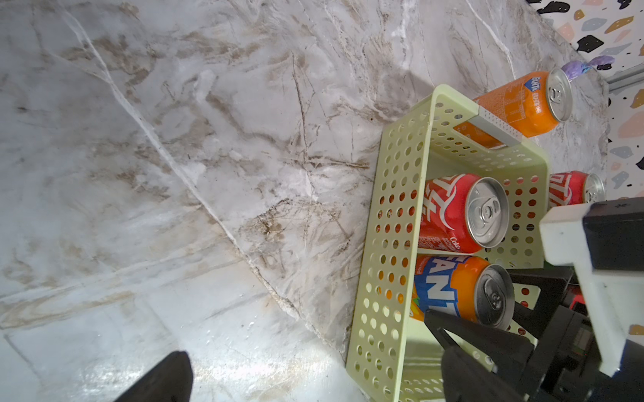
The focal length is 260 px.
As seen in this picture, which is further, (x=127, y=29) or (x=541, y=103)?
(x=541, y=103)

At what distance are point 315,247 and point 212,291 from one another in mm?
105

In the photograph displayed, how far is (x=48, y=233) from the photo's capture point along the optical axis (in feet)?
0.581

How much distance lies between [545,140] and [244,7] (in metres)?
0.559

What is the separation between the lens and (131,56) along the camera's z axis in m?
0.210

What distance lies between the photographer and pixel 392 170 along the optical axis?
0.284 metres

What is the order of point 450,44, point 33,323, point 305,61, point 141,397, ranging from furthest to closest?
point 450,44, point 305,61, point 33,323, point 141,397

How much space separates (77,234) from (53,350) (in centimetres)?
7.7

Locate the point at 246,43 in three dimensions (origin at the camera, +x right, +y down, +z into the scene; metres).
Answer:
(-0.073, -0.140, 0.255)

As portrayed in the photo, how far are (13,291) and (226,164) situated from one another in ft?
0.539

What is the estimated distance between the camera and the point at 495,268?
215mm

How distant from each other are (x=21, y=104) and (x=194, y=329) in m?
0.195

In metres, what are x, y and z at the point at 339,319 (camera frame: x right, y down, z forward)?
(0.019, 0.122, 0.278)

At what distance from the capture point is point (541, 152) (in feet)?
1.078

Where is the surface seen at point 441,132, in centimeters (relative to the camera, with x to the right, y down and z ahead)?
(13.9, -7.4, 31.2)

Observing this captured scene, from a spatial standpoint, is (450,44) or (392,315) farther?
(450,44)

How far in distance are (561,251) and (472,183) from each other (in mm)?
71

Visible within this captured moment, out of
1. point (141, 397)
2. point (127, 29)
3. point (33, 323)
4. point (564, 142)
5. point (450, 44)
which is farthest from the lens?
point (564, 142)

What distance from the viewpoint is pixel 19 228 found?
17.1 centimetres

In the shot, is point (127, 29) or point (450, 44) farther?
point (450, 44)

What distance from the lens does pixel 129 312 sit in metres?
0.194

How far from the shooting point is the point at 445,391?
90mm

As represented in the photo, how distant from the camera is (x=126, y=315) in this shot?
19.3cm
